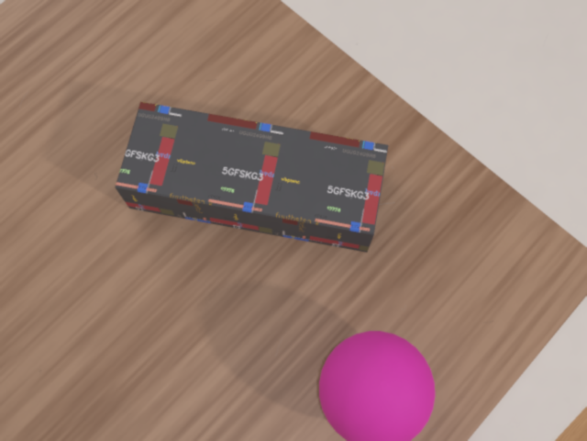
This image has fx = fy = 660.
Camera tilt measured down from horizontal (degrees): 71°
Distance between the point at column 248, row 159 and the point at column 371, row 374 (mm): 132 millimeters
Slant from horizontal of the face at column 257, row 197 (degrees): 0°
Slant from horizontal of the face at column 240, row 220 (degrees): 90°
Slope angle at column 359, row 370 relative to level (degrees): 24°
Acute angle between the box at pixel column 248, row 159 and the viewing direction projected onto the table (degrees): 79°
